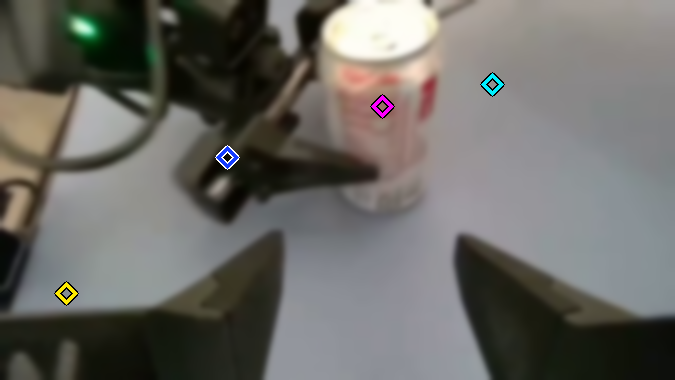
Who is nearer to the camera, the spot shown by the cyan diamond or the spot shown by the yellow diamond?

The spot shown by the yellow diamond.

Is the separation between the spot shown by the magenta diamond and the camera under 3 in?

No.

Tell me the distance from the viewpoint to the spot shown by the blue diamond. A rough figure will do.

Approx. 7 in.

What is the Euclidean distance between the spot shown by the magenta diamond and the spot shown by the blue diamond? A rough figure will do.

Approx. 3 in.

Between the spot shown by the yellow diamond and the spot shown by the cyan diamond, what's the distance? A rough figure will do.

Approx. 15 in.

